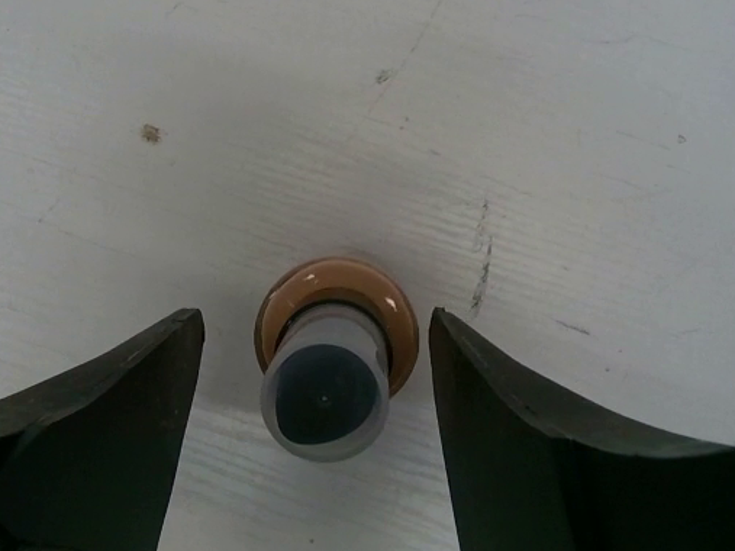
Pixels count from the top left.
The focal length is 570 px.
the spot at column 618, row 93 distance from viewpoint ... 17.3 cm
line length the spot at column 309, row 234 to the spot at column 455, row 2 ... 8.3 cm
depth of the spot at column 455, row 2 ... 17.0 cm
